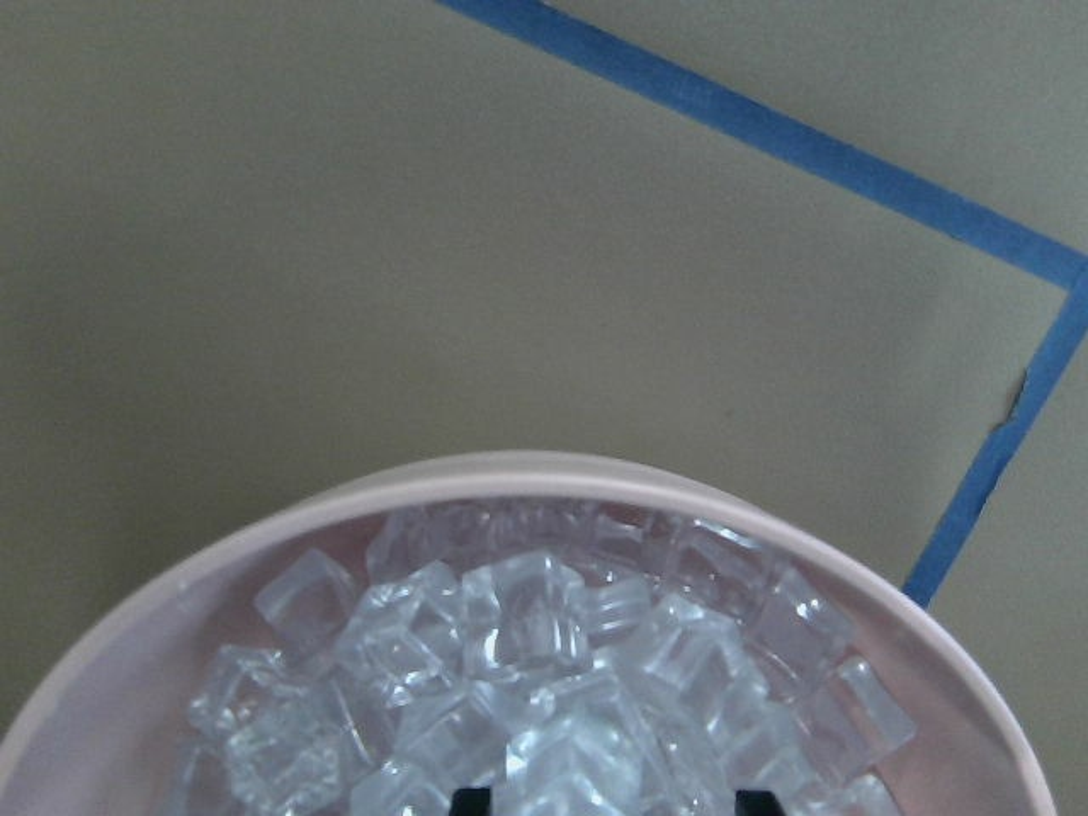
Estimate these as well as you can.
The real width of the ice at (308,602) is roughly 2.2 centimetres.
